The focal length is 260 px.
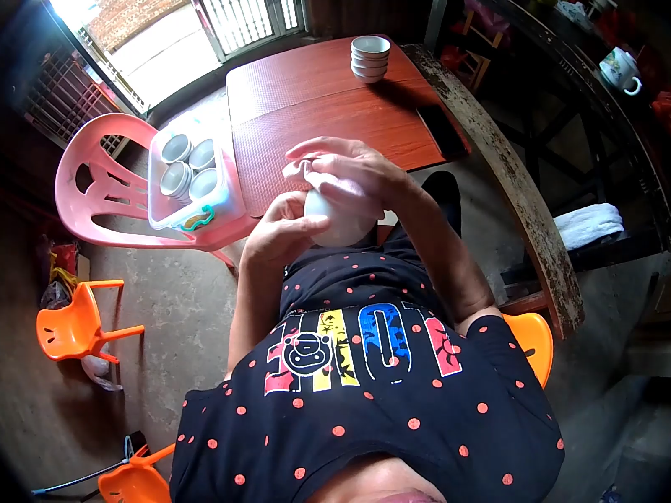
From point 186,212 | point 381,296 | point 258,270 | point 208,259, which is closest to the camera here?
point 258,270

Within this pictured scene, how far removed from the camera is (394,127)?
1.918 feet

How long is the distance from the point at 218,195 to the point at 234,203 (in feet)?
0.281

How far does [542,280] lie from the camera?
1.766 feet

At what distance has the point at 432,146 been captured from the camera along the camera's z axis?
572mm

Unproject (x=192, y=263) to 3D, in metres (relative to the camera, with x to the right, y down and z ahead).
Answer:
(-0.708, 0.061, 1.136)

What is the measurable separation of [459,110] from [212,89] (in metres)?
1.639

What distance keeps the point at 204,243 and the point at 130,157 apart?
4.068 feet

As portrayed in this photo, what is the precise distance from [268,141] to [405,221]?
45.0 centimetres

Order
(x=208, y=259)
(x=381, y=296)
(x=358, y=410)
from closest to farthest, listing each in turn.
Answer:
(x=358, y=410), (x=381, y=296), (x=208, y=259)

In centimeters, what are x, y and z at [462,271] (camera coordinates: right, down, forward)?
(16.6, 2.6, 30.7)

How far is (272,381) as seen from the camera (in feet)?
0.721

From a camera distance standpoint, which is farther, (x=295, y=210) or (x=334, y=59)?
(x=334, y=59)

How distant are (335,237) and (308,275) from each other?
17.7cm

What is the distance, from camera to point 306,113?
23.86 inches

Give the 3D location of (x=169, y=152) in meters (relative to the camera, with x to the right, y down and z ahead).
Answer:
(-0.478, -0.282, 0.589)

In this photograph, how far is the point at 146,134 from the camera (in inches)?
22.50

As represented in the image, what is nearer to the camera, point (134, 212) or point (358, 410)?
point (358, 410)

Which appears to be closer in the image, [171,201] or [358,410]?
[358,410]

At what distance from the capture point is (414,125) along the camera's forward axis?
1.916ft

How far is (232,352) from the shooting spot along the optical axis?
14.34 inches

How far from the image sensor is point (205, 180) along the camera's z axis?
0.590 m

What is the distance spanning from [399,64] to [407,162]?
1.209ft
